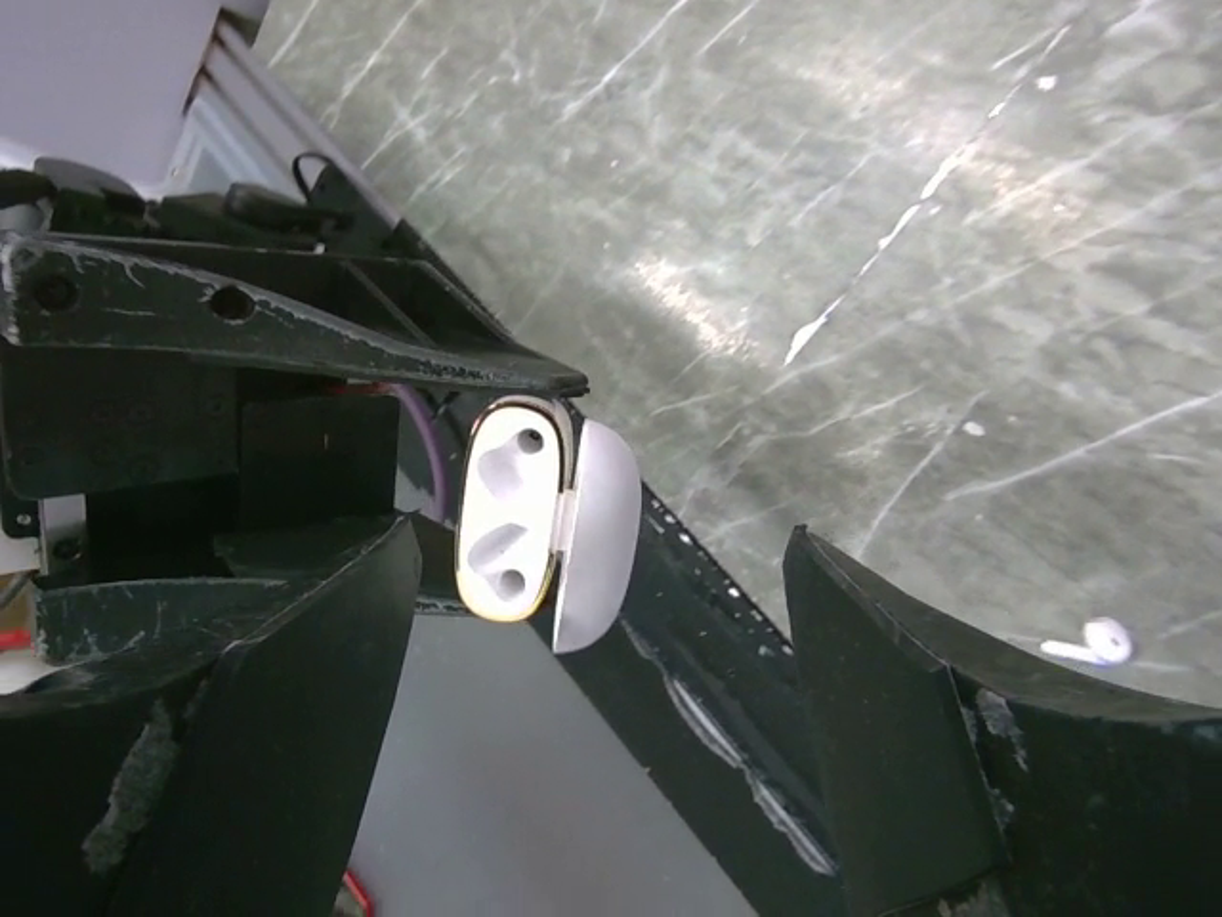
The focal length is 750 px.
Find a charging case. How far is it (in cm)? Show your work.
Position in the image: (548, 514)
Endpoints: (532, 614), (567, 413)
Apparent span = √((567 − 532)² + (614 − 413)²) = 204 px
Actual span ≈ 4.6 cm
Depth = focal length × actual span / apparent span = 750 × 4.6 / 204 = 16.9 cm
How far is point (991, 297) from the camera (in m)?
0.316
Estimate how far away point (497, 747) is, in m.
0.476
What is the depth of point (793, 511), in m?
0.367
